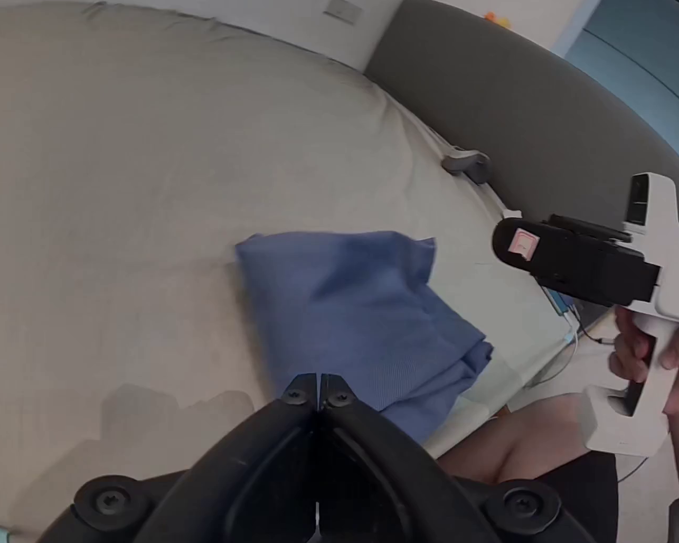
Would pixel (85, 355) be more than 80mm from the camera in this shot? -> yes
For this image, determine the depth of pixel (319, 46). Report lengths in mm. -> Measured from the camera, pixel (319, 46) is 1155mm away.
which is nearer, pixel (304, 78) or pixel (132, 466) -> In the depth comparison of pixel (304, 78) and pixel (132, 466), the closer one is pixel (132, 466).
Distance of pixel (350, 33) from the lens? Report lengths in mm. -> Pixel (350, 33) lies at roughly 1146mm from the camera.
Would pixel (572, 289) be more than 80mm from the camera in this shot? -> yes
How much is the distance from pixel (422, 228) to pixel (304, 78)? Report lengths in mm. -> distance from pixel (422, 228) to pixel (304, 78) is roughly 604mm
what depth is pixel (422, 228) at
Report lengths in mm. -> Pixel (422, 228) has a depth from the camera of 463mm.
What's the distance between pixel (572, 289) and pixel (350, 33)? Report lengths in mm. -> Going straight from pixel (572, 289) to pixel (350, 33) covers 1519mm.
